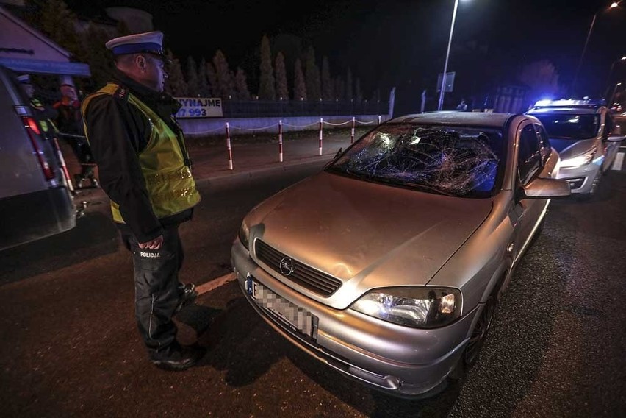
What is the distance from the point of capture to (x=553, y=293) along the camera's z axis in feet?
9.09

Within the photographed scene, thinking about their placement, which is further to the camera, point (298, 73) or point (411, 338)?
point (298, 73)

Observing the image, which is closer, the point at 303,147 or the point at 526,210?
the point at 526,210

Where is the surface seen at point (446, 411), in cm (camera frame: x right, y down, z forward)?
(78, 119, 173)

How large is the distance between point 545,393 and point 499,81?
43337mm

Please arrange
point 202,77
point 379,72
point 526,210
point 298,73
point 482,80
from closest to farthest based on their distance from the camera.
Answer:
point 526,210
point 202,77
point 298,73
point 379,72
point 482,80

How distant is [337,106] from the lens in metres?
19.5

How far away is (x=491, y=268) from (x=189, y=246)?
3.23m

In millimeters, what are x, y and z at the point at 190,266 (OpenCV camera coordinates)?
(-1335, 629, 3215)

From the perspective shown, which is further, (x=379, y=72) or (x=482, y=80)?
(x=482, y=80)

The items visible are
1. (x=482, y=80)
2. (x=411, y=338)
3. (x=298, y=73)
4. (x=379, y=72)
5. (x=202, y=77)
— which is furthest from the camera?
(x=482, y=80)

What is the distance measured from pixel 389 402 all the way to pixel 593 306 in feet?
7.14

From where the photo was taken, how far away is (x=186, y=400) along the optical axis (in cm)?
179

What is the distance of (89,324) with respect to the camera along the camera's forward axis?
2.40 metres

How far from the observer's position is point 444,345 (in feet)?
4.90

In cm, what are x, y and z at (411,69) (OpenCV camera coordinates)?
(939, -1333, 2820)

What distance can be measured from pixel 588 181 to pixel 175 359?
648 centimetres

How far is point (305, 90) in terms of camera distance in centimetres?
1923

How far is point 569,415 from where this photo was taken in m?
1.70

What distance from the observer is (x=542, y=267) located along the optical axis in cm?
321

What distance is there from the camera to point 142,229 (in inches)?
61.4

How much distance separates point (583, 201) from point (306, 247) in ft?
20.0

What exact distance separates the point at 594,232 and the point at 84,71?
40.3 feet
